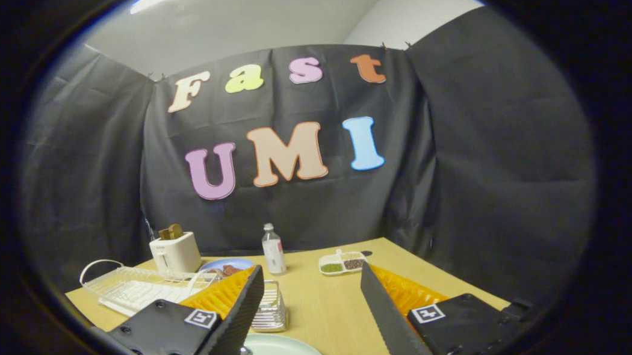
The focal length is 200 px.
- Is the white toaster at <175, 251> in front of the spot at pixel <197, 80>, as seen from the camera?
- yes
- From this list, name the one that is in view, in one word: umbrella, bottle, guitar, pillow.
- Bottle
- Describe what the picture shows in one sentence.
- A two-fingered gripper with orange pads reaches over a wooden table holding kitchen items, in front of a black cloth backdrop with colourful letters.
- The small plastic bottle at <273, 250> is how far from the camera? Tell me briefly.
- Depth: 53.8 cm.
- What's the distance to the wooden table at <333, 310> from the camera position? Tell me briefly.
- About 32.5 cm from the camera.
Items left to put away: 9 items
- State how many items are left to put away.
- 9 items
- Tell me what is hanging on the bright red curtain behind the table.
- The curtain is black, not red, and colourful letters hang on it.
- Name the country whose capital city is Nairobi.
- Nairobi is the capital of Kenya.
